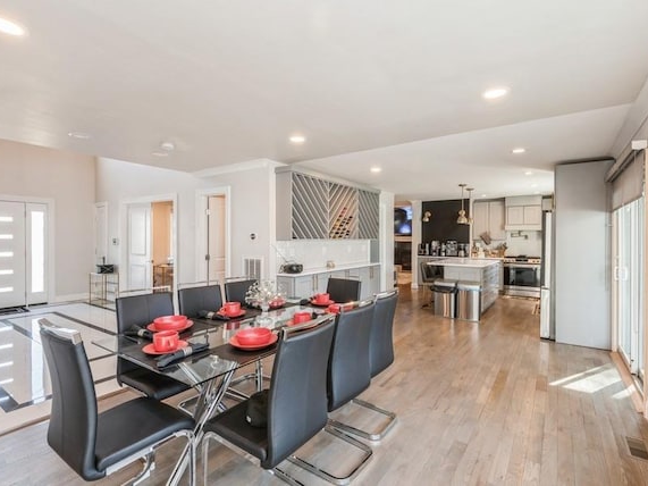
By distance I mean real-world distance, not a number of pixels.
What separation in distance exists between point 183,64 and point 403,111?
1769 millimetres

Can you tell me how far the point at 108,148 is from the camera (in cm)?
417

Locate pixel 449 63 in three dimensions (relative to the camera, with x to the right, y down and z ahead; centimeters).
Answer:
(80, -114, 212)

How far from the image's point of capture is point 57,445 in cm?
157

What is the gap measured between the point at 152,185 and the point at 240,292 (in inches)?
166

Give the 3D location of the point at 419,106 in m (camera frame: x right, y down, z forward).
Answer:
(0.80, -1.14, 2.81)

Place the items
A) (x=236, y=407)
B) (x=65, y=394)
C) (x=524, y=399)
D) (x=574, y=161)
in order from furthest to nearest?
(x=574, y=161) > (x=524, y=399) > (x=236, y=407) > (x=65, y=394)

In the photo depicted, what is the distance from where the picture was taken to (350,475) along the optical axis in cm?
196

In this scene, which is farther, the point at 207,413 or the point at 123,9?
the point at 207,413

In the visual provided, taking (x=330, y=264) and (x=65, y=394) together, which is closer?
(x=65, y=394)

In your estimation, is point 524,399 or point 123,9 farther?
point 524,399

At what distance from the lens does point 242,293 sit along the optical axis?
3.56 m

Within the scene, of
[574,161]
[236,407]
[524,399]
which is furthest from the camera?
[574,161]

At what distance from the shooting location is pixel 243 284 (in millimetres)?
3612

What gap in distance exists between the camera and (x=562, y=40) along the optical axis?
72.6 inches

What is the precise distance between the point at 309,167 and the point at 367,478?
4.18m

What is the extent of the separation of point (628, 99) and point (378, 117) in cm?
194

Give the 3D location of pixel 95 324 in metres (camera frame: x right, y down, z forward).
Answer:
(-3.67, 1.31, 5.53)

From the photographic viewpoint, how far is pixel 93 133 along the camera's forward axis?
11.8 ft

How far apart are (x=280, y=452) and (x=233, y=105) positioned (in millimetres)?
2535

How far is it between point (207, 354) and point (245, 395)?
121cm

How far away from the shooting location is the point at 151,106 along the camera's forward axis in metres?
2.87

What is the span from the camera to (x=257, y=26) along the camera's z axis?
1.78 meters
